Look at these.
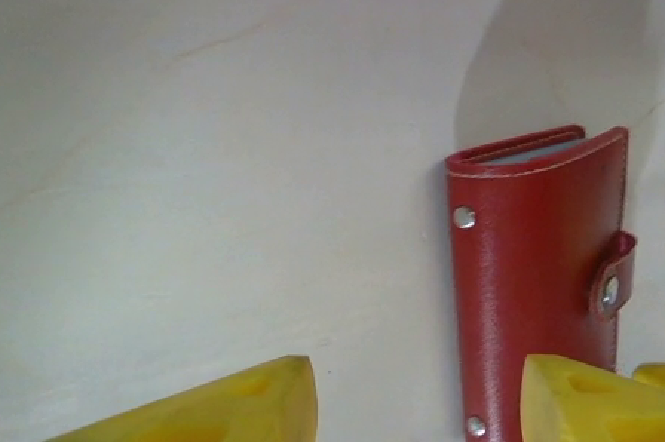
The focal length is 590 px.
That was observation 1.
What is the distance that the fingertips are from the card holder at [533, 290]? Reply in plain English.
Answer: The gap from the gripper tips to the card holder at [533, 290] is around 3.8 in.
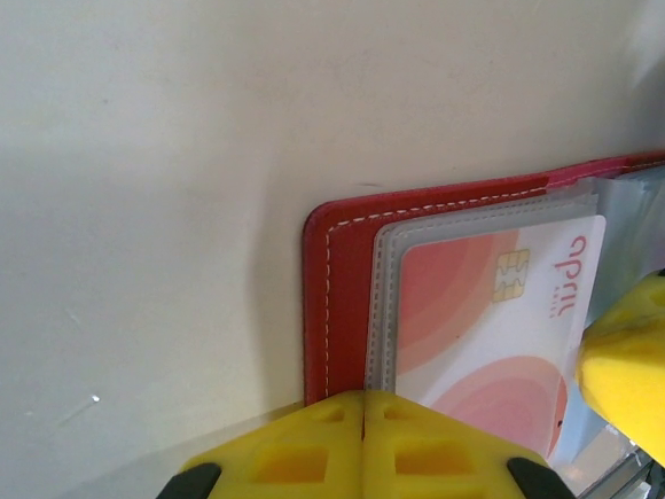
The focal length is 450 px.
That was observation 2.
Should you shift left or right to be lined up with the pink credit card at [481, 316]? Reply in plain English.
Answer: To grasp the pink credit card at [481, 316], the jaws have to slide right.
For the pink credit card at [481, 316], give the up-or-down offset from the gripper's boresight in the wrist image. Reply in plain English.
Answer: In the tool frame, the up-or-down offset from the tool line to the pink credit card at [481, 316] is 0.7 in up.
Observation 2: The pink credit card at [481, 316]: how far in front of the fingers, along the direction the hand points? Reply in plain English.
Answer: The along-axis distance from the fingertips to the pink credit card at [481, 316] works out to 0.4 in.
